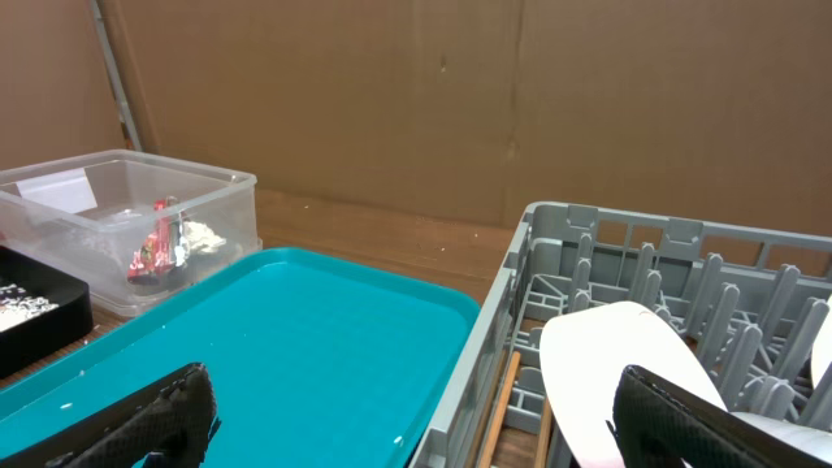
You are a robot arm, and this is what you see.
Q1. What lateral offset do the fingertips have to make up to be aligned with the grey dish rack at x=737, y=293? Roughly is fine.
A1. Right by 0.24m.

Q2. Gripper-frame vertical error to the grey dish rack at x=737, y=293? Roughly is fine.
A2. Down by 0.10m.

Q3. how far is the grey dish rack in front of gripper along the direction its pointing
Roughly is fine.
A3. 0.20m.

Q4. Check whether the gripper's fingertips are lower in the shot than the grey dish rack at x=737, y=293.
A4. Yes.

